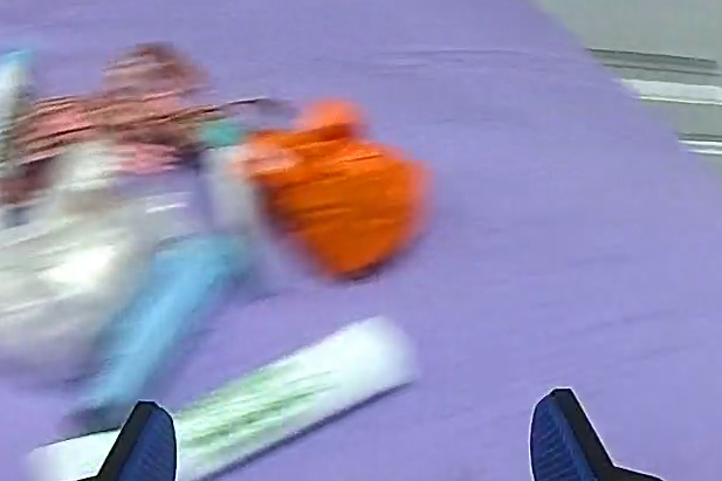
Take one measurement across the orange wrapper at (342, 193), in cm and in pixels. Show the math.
Physical span: about 5.8 cm
Edges: (276, 130), (404, 252)
Span in pixels = sqrt((404 - 276)^2 + (252 - 130)^2) = 177 px
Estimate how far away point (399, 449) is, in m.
0.17
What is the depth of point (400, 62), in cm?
33.9
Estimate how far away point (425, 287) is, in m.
0.22
